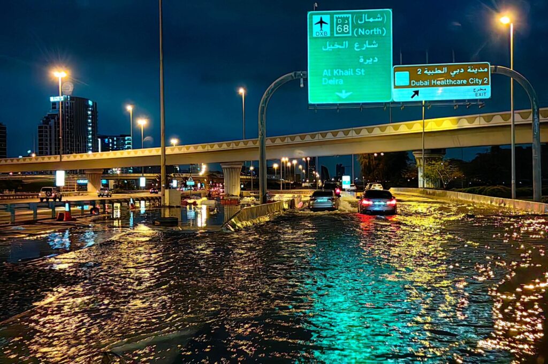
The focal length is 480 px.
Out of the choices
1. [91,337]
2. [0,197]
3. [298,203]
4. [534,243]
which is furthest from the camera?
[0,197]

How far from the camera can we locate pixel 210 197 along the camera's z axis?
57.5m

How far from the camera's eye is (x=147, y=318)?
7195 millimetres

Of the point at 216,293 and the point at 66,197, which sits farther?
the point at 66,197

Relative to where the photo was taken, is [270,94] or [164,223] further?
[270,94]

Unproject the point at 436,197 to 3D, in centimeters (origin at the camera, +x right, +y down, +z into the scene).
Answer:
(1897, 178, 5559)

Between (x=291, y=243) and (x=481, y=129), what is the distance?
1660 inches

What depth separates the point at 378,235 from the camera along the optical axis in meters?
18.2

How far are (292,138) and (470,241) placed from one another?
50336mm

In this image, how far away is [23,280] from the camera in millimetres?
10516

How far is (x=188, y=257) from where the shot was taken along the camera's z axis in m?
13.3

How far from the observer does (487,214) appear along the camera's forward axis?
29.2 meters

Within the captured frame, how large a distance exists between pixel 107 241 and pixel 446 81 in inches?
853

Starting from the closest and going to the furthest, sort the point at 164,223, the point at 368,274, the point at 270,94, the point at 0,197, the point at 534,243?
the point at 368,274
the point at 534,243
the point at 164,223
the point at 270,94
the point at 0,197

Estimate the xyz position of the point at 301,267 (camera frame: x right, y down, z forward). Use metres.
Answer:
(0.64, 2.04, 11.34)

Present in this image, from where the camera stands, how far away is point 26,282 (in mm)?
10227

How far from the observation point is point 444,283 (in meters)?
9.43

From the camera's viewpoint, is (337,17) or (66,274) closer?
(66,274)

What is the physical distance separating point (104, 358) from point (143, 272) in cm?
558

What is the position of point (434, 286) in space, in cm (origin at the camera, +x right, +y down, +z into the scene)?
(308, 201, 919)

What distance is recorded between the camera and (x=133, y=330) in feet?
21.7

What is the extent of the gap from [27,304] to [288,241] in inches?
376

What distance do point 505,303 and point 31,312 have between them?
772 cm
